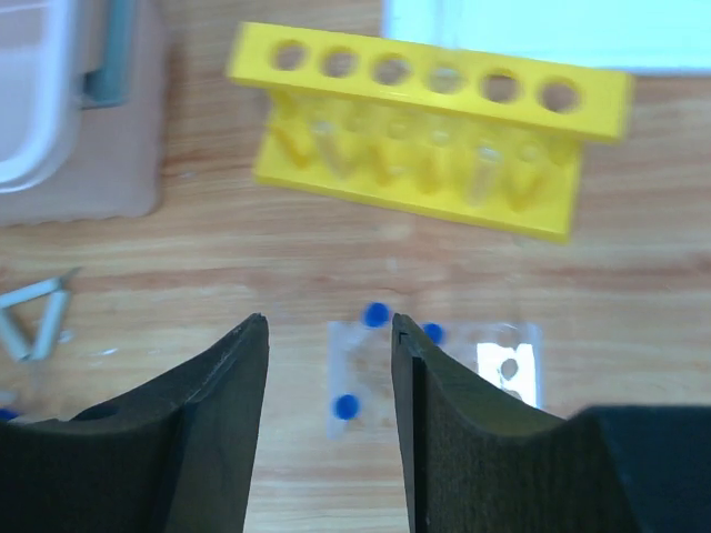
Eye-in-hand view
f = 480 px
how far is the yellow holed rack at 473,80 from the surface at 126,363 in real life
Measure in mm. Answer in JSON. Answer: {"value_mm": 315}
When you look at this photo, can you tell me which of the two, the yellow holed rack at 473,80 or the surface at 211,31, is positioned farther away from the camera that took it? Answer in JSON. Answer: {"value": "surface at 211,31"}
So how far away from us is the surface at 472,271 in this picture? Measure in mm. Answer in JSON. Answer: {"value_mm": 340}
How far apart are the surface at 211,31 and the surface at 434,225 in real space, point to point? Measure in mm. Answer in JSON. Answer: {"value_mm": 254}
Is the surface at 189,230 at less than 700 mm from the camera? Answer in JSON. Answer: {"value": true}
